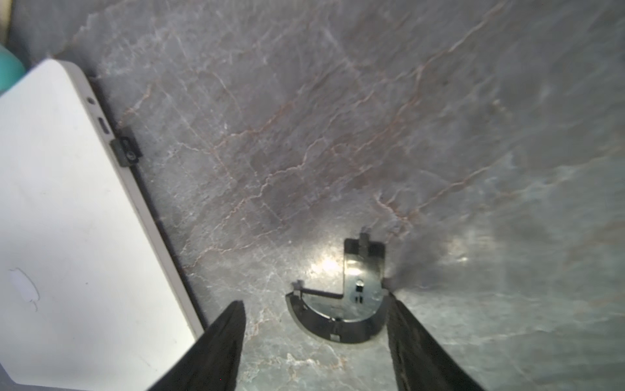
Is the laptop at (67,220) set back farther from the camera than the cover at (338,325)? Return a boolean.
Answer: True
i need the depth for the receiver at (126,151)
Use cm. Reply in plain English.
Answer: From the viewpoint of this photo, the receiver at (126,151) is 11.9cm away.
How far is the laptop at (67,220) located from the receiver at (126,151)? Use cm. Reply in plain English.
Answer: The distance from the laptop at (67,220) to the receiver at (126,151) is 7.1cm.
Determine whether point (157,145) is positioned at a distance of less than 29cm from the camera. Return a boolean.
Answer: True
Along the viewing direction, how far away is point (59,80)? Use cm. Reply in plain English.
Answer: Looking through the camera, point (59,80) is about 11.1cm away.
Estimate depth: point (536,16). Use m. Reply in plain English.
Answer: The camera is separated from point (536,16) by 0.068m.
